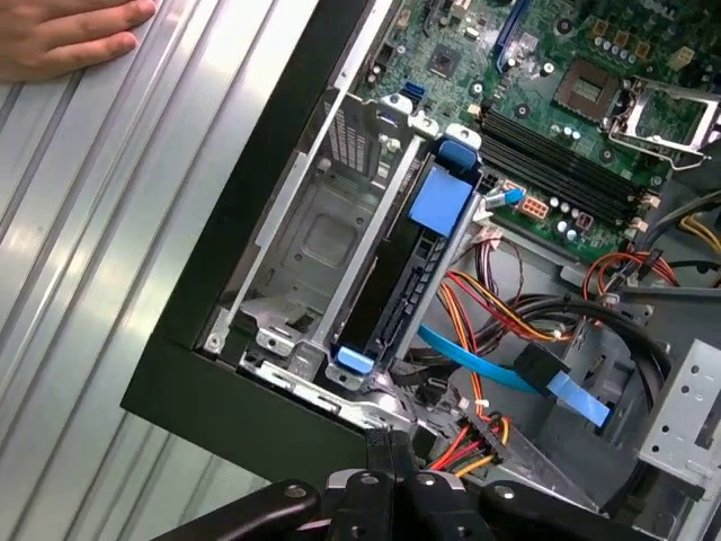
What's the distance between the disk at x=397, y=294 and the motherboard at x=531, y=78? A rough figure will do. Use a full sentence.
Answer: The straight-line distance between the disk at x=397, y=294 and the motherboard at x=531, y=78 is 0.24 m.
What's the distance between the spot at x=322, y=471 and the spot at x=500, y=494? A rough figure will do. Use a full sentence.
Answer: The straight-line distance between the spot at x=322, y=471 and the spot at x=500, y=494 is 0.10 m.
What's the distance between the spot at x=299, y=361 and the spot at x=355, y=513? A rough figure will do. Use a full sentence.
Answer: The straight-line distance between the spot at x=299, y=361 and the spot at x=355, y=513 is 0.12 m.
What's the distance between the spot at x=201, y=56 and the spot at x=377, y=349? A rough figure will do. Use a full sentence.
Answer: The straight-line distance between the spot at x=201, y=56 and the spot at x=377, y=349 is 0.30 m.
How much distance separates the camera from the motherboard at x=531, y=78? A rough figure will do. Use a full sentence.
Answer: The motherboard at x=531, y=78 lies at roughly 0.35 m from the camera.
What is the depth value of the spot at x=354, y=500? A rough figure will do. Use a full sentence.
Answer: By my estimate, the spot at x=354, y=500 is 0.10 m from the camera.
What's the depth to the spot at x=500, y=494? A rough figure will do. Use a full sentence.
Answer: The camera sees the spot at x=500, y=494 at a depth of 0.11 m.
